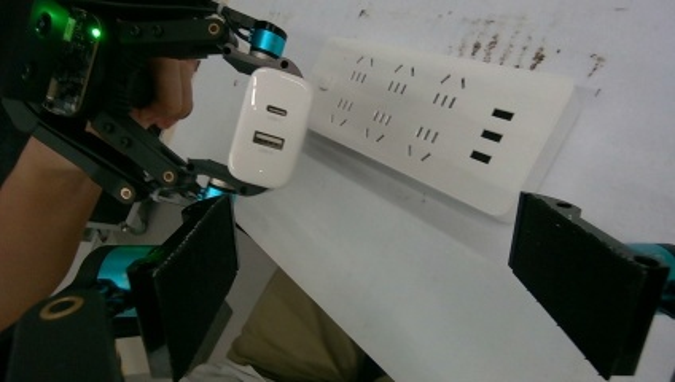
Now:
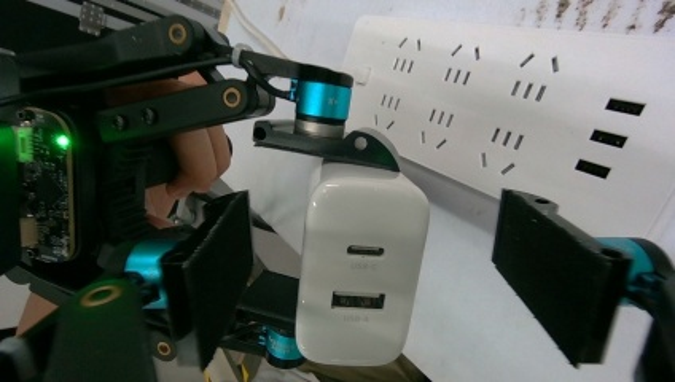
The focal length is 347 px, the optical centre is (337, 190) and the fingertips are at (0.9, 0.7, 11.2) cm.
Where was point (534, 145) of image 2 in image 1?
[444, 140]
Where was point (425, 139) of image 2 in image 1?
[368, 134]
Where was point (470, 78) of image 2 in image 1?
[406, 89]
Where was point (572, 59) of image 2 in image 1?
[474, 80]
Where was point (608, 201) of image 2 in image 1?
[488, 179]
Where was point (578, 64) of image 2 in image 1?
[478, 84]
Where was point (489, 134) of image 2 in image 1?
[415, 131]
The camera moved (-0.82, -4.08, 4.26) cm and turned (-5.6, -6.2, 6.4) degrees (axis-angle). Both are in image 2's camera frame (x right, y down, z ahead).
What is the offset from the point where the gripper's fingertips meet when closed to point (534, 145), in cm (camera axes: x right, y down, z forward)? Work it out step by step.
Same point in image 1: (444, 140)
Lens distortion: small
With the camera's turn undone = (444, 140) rotated by (5.6, 6.2, -6.4) degrees = (481, 87)
Disparity in y = 87 - 145 = -58 px
Pixels from centre = 87 - 190 = -103 px
Depth = (focal length · move down - pixels from centre · move ahead) / disparity = (347 · (-4.08) - (-103) · 4.26) / (-58) = (-1415.76 - (-438.78)) / (-58) = -976.98 / (-58) = 16.8 cm
Right of the camera = (x - centre x) · depth / focal length = (534 - 337) · 16.8 / 347 = 9.5 cm
Down from the camera = (y - centre y) · depth / focal length = (145 - 190) · 16.8 / 347 = -2.2 cm
Offset = (right, down, depth) - fingertips = (9.5, -2.2, 16.8) - (0.9, 0.7, 11.2) = (8.6, -2.9, 5.6) cm
Is that point where the fingertips would close? no
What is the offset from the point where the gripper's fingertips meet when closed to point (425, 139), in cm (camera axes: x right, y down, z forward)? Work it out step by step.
Same point in image 1: (368, 134)
Lens distortion: small
With the camera's turn undone = (368, 134) rotated by (5.6, 6.2, -6.4) degrees = (399, 92)
Disparity in y = 92 - 139 = -47 px
Pixels from centre = 92 - 190 = -98 px
Depth = (focal length · move down - pixels from centre · move ahead) / disparity = (347 · (-4.08) - (-98) · 4.26) / (-47) = (-1415.76 - (-417.48)) / (-47) = -998.28 / (-47) = 21.2 cm
Right of the camera = (x - centre x) · depth / focal length = (425 - 337) · 21.2 / 347 = 5.4 cm
Down from the camera = (y - centre y) · depth / focal length = (139 - 190) · 21.2 / 347 = -3.1 cm
Offset = (right, down, depth) - fingertips = (5.4, -3.1, 21.2) - (0.9, 0.7, 11.2) = (4.5, -3.8, 10.0) cm
Is that point where the fingertips would close? no
